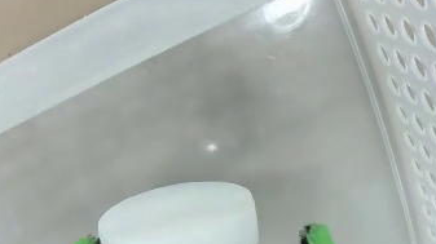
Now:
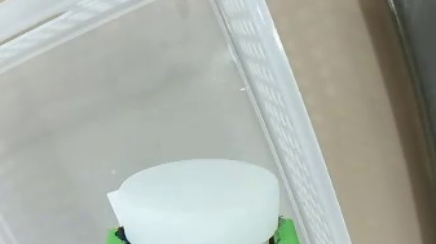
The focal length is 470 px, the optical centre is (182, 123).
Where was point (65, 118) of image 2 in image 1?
[112, 188]
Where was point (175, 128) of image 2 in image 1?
[277, 194]
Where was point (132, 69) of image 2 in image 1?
[215, 114]
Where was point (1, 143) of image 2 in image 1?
[18, 224]
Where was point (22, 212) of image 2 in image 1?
out of view
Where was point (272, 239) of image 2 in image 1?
on the gripper
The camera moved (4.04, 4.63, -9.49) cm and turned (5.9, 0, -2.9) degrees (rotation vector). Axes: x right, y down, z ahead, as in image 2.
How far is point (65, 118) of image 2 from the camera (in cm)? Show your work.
In image 1: (112, 188)
Lens distortion: small
Without the rotation = (112, 188) rotated by (-5.9, 0, 2.9) degrees = (106, 234)
Shift in y = 234 - 118 = 116 px
Pixels from centre = 234 - 123 = 111 px
Depth = (focal length * move down - pixels from centre * move ahead) / shift = (470 * 4.63 - 111 * (-9.49)) / 116 = (2176.1 - (-1053.39)) / 116 = 3229.49 / 116 = 27.8 cm
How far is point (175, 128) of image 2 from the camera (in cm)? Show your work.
In image 1: (277, 194)
Lens distortion: small
Without the rotation = (277, 194) rotated by (-5.9, 0, 2.9) degrees = (274, 249)
Shift in y = 249 - 128 = 121 px
Pixels from centre = 249 - 123 = 126 px
Depth = (focal length * move down - pixels from centre * move ahead) / shift = (470 * 4.63 - 126 * (-9.49)) / 121 = (2176.1 - (-1195.74)) / 121 = 3371.84 / 121 = 27.9 cm
